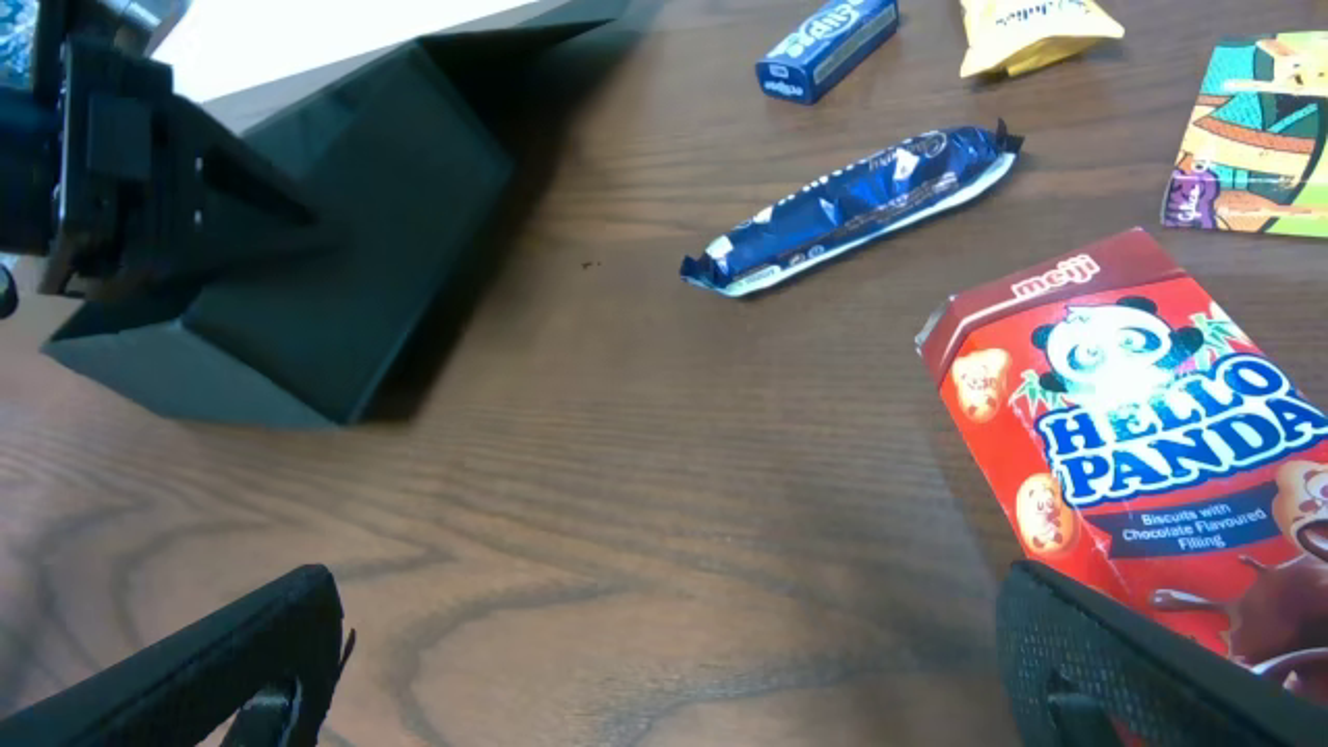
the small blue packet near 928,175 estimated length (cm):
15
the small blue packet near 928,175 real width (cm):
3
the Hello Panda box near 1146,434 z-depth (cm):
16
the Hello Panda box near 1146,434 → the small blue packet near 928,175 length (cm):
15
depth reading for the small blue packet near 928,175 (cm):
27
